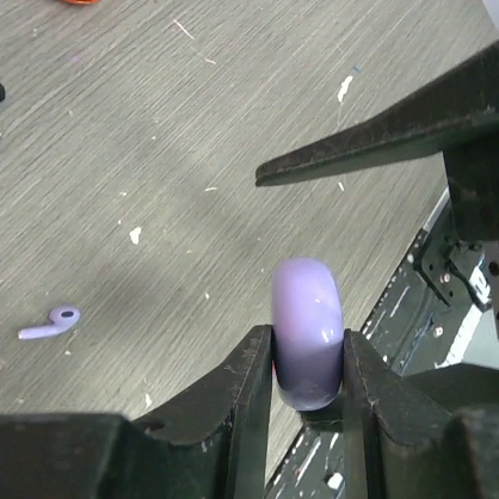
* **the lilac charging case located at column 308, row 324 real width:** 0.020 meters
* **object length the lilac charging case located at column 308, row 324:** 0.046 meters
